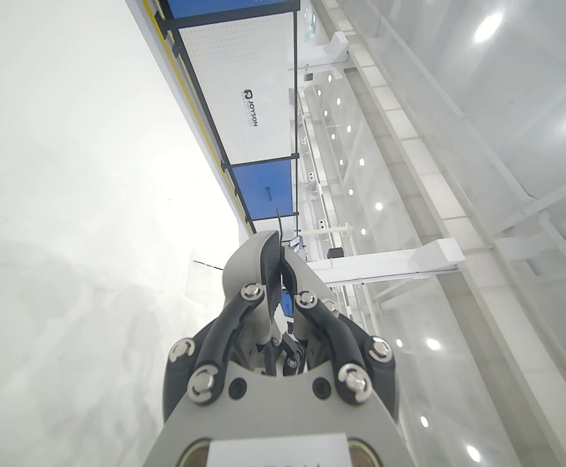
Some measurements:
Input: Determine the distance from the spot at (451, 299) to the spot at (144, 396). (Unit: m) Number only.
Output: 4.42
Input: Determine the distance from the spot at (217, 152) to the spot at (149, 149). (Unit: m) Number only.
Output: 2.63
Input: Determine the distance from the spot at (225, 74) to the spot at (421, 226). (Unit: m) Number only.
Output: 4.09
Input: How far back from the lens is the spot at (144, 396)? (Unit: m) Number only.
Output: 0.22
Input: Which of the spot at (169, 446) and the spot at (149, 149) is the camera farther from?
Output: spot at (149, 149)
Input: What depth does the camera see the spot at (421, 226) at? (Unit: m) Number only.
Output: 3.92
